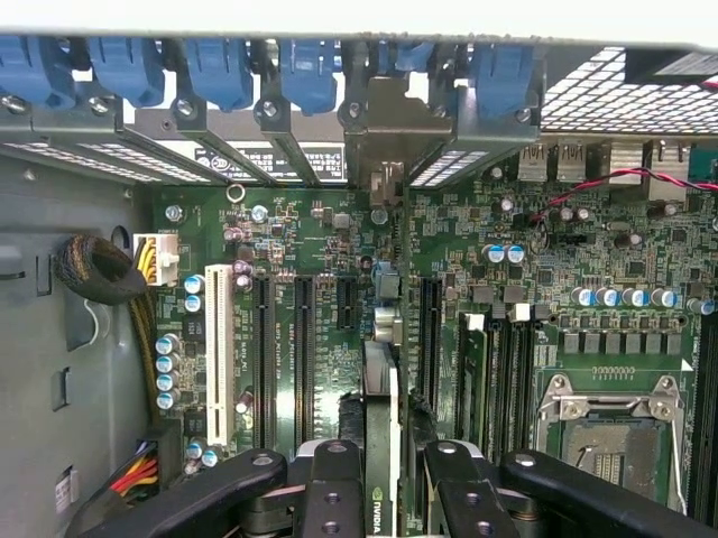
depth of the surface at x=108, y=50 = 90 millimetres
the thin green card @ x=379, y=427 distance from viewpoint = 130 millimetres
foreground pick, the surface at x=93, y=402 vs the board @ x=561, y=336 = the surface at x=93, y=402
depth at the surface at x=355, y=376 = 221 millimetres
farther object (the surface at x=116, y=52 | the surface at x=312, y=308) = the surface at x=312, y=308
